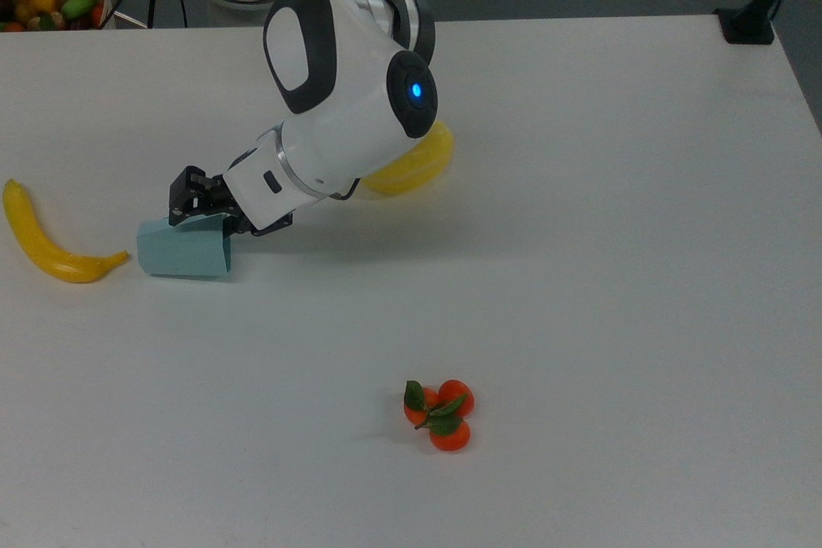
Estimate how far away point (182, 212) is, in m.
0.811
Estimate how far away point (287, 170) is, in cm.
67.9
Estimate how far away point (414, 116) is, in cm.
60.7
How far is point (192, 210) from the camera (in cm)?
80.7
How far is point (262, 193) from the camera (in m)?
0.673
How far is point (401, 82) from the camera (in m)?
0.598
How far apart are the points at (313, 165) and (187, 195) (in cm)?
17.0
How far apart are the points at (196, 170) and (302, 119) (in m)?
0.157
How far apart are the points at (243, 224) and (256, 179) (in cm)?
16.1
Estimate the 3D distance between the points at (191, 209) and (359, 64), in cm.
28.1
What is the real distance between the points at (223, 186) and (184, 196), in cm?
4.6
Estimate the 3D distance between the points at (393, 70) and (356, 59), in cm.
3.5
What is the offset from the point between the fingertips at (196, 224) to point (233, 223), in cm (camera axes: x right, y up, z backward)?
4.5, 0.1, 0.8
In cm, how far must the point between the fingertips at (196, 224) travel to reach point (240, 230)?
5.7
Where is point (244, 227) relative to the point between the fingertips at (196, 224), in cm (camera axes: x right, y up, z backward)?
5.9, -0.6, 2.2
